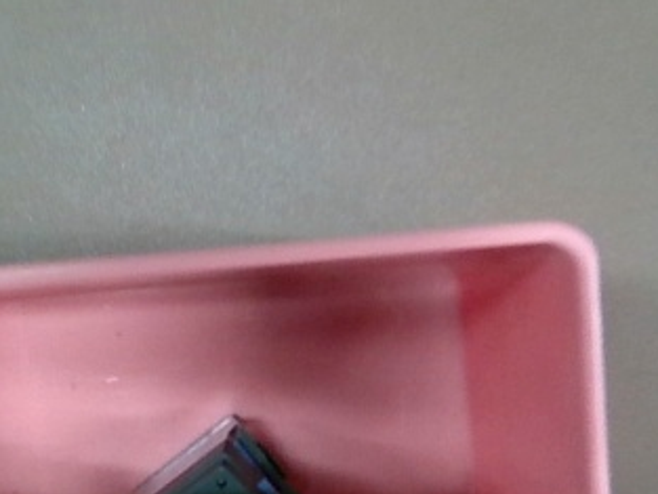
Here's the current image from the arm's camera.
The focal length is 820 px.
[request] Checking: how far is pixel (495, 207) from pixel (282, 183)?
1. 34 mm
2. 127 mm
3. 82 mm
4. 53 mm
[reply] 4. 53 mm
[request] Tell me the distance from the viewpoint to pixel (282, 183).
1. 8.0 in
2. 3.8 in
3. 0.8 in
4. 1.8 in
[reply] 1. 8.0 in
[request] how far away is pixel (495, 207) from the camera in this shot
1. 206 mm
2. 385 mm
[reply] 1. 206 mm
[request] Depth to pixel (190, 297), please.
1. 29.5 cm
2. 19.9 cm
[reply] 2. 19.9 cm
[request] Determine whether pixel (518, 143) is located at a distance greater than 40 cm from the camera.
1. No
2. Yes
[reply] 1. No
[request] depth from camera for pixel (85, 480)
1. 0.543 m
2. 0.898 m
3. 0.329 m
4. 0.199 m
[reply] 4. 0.199 m
